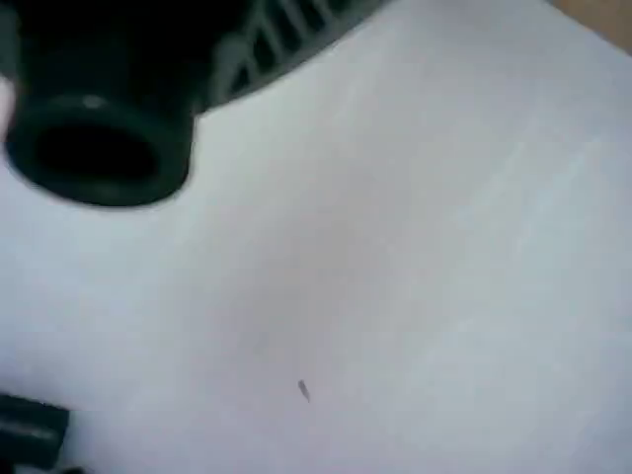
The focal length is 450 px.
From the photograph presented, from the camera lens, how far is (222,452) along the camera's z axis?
0.256 meters

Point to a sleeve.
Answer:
[99,149]
